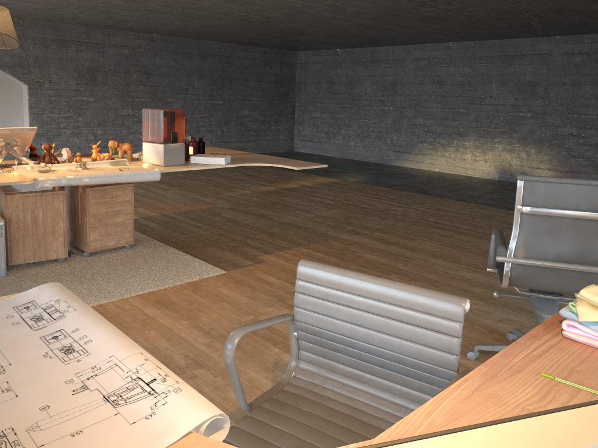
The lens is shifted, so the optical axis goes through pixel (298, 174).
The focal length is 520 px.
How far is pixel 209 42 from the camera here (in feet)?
37.8

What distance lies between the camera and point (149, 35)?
34.5ft

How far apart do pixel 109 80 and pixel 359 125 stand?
5531 mm

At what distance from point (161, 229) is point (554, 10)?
542 cm

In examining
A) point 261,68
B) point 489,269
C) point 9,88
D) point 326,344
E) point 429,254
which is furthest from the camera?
point 261,68

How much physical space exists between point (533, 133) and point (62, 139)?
8602 millimetres

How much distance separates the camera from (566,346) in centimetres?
127

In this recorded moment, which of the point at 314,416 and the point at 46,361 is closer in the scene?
the point at 46,361

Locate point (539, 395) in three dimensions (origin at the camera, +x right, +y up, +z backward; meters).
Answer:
(0.49, -0.45, -1.05)

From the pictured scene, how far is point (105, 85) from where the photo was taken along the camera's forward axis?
395 inches

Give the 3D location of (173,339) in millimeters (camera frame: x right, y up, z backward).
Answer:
(-681, -899, -2802)

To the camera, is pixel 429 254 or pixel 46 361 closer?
pixel 46 361

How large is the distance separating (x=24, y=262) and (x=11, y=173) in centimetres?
68

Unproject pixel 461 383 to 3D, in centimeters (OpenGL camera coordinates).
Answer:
(34, -44, -109)

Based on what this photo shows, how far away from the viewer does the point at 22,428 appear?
89 cm

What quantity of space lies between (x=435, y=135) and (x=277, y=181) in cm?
407

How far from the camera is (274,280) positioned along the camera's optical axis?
3.76 metres

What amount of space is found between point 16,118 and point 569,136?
9722mm

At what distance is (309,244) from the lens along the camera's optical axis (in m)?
4.73

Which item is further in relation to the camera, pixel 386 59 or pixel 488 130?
pixel 386 59

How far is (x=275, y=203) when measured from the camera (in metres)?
6.46

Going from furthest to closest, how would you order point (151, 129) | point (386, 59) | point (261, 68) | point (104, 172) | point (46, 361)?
point (261, 68), point (386, 59), point (151, 129), point (104, 172), point (46, 361)

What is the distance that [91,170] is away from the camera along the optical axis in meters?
3.82
